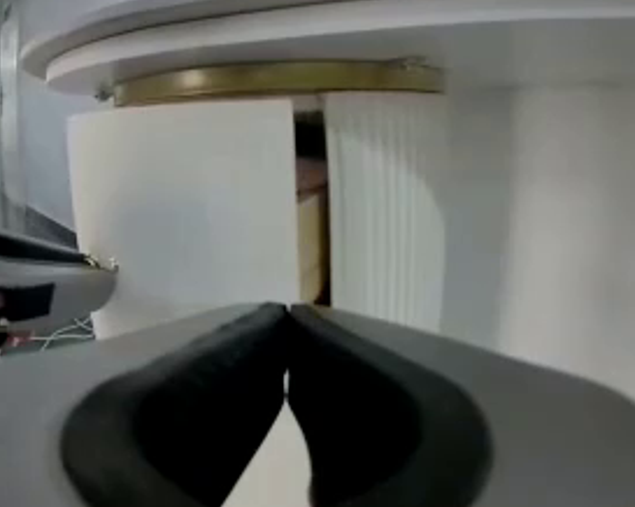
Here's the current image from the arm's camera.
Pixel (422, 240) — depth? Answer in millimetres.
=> 323
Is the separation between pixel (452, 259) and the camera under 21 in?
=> No
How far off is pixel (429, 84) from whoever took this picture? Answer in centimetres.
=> 27.6
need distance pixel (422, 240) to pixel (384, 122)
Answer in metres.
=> 0.120
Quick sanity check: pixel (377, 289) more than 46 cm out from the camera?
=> No
